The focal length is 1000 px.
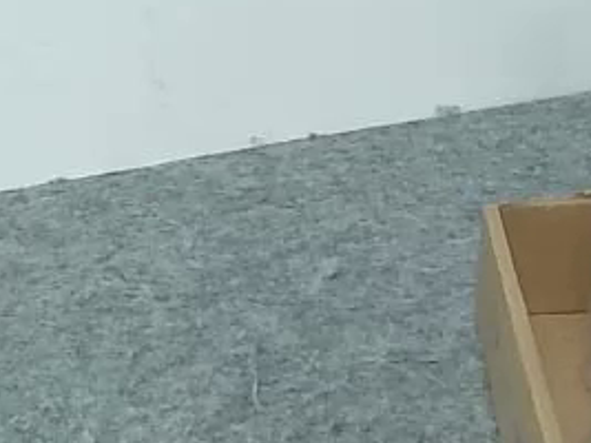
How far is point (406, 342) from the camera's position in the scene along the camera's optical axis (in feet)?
1.41

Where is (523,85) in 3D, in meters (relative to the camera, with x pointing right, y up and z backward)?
(0.140, 0.083, -0.626)

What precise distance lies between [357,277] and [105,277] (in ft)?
0.40

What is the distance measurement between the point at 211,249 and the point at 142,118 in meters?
0.13

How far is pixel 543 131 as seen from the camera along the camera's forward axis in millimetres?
562

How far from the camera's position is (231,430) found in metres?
0.39

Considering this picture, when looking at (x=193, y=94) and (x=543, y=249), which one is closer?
(x=543, y=249)

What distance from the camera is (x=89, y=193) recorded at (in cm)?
53.5

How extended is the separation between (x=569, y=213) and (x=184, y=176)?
0.22 m

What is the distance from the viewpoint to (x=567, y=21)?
0.60m

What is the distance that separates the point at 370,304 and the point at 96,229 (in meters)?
0.15

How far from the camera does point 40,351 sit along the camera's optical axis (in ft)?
1.44

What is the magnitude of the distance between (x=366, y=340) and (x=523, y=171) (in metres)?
0.16

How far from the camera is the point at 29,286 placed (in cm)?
47.6

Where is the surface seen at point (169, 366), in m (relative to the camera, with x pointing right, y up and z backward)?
(-0.054, -0.062, -0.426)

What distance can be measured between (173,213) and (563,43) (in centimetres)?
26.4

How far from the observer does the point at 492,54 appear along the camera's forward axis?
61.3 cm

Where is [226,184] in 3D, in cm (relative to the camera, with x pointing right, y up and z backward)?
(-3.6, 1.9, -53.3)

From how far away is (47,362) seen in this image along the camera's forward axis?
43.3cm

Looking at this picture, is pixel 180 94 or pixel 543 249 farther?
pixel 180 94
